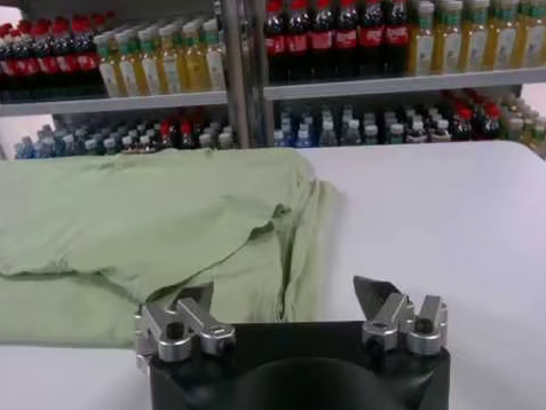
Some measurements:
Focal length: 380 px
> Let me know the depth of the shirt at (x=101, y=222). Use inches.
~15.6 inches
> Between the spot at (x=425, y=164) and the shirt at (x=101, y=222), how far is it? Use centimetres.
~36.6 centimetres
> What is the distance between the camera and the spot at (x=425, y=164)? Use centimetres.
~44.3 centimetres
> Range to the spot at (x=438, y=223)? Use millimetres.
~339 millimetres
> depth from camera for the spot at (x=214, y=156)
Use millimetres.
~521 millimetres
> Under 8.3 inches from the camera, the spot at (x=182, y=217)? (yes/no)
No
